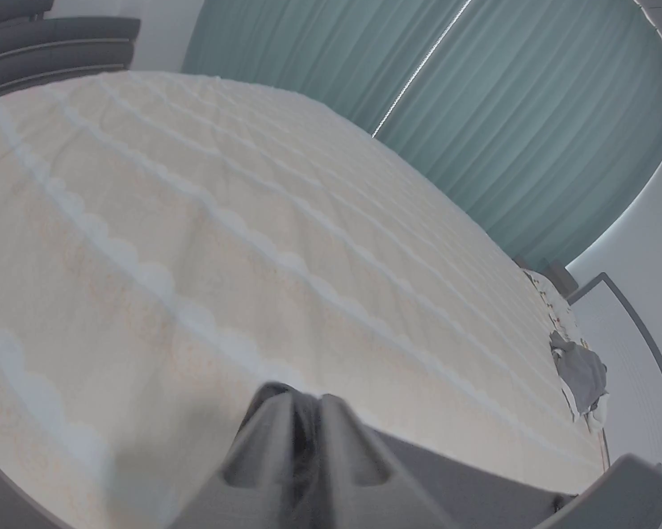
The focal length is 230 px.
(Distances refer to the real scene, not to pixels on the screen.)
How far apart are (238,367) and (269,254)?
83 millimetres

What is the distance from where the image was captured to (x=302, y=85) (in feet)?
4.262

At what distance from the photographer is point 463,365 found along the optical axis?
20.5 centimetres

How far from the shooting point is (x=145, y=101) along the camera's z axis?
21.1cm

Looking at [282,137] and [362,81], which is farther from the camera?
[362,81]

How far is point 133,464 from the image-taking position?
4.8cm

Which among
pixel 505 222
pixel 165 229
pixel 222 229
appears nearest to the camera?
pixel 165 229

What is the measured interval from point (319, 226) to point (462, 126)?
1.493 meters

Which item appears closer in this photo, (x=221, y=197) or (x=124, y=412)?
(x=124, y=412)

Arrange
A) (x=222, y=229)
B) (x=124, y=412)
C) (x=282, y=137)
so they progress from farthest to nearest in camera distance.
1. (x=282, y=137)
2. (x=222, y=229)
3. (x=124, y=412)

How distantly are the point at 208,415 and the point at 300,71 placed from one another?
5.814 ft

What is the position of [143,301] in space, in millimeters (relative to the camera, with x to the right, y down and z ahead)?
(-91, 17, 90)

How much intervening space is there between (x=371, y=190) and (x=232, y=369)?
1.179 ft

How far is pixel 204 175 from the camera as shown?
17.7 cm

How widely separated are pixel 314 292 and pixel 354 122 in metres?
1.523

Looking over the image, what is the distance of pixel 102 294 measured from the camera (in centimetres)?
7.9

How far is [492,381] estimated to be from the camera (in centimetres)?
22.0

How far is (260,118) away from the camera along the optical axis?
1.202ft

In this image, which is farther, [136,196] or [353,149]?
[353,149]

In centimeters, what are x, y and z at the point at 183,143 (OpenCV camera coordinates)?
(-14.7, -12.7, 19.4)

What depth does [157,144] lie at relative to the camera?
0.169 m

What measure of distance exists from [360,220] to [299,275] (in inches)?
5.54

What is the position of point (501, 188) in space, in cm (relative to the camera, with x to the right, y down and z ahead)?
(111.0, -49.8, 129.3)
